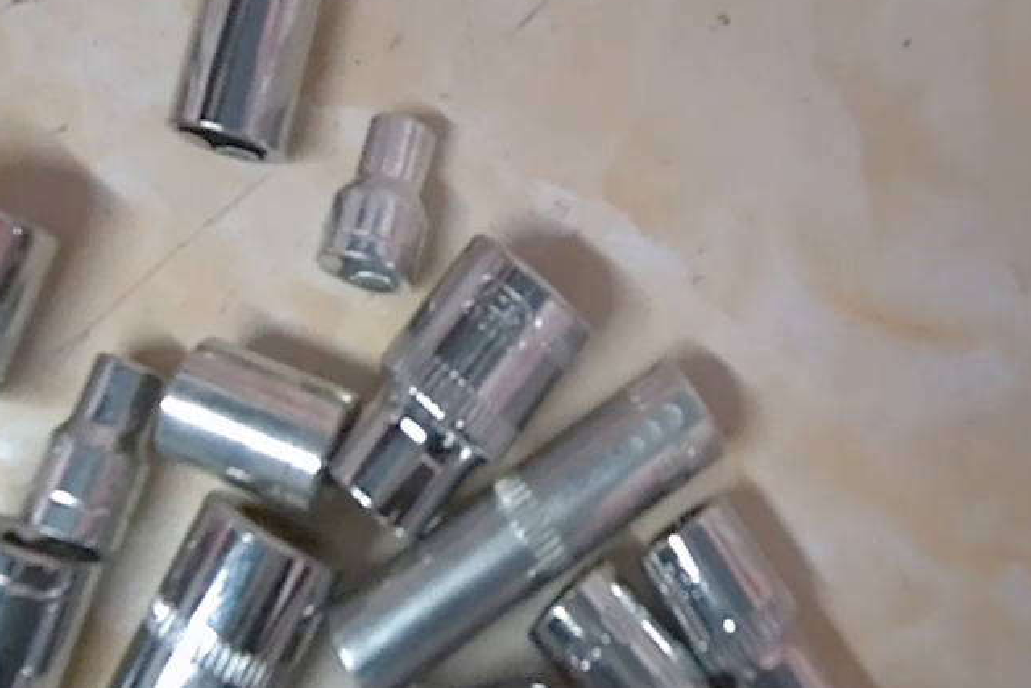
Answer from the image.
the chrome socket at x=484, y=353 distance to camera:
0.116 meters
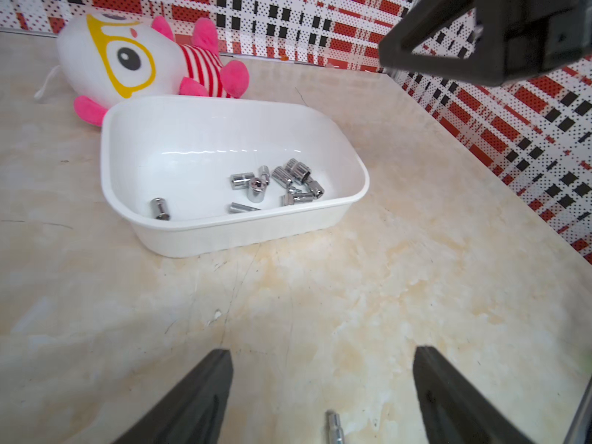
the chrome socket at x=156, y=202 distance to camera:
0.242 meters
